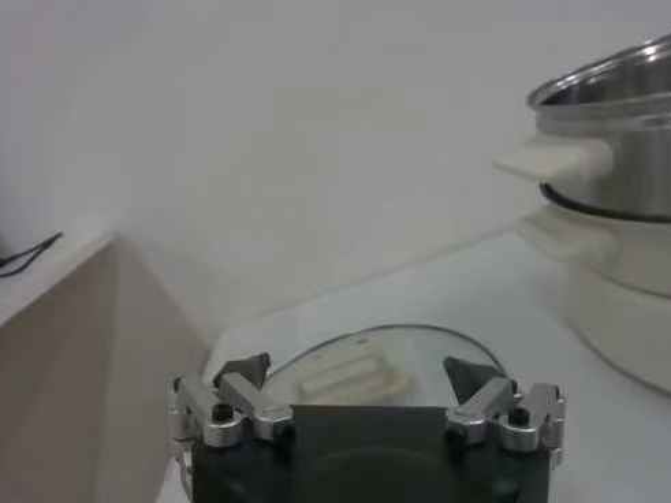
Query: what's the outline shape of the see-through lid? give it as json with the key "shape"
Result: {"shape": "round"}
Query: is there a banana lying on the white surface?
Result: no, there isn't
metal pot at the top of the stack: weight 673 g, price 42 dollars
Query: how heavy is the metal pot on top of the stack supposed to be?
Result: the metal pot is listed as weighing 673 g.
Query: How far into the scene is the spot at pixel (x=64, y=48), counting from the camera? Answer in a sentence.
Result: Measured from the camera, the spot at pixel (x=64, y=48) is 55.9 centimeters away.
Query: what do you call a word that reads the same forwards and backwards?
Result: a word like that is called a palindrome.
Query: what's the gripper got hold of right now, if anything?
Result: nothing
